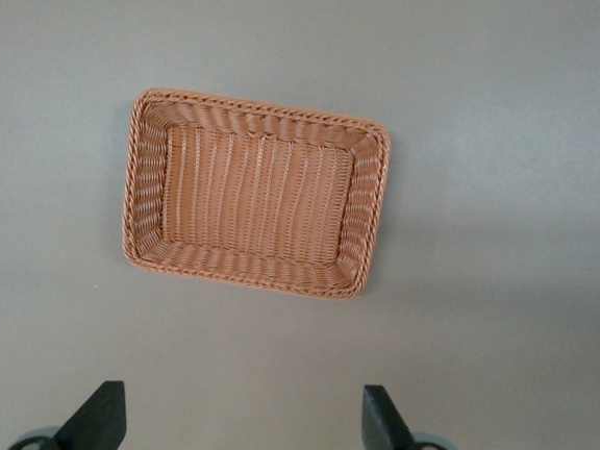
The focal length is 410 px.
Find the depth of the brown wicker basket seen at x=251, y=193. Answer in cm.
60.2 cm

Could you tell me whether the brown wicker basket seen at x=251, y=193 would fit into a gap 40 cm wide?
Yes

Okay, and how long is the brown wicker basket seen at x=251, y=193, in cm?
34.4 cm

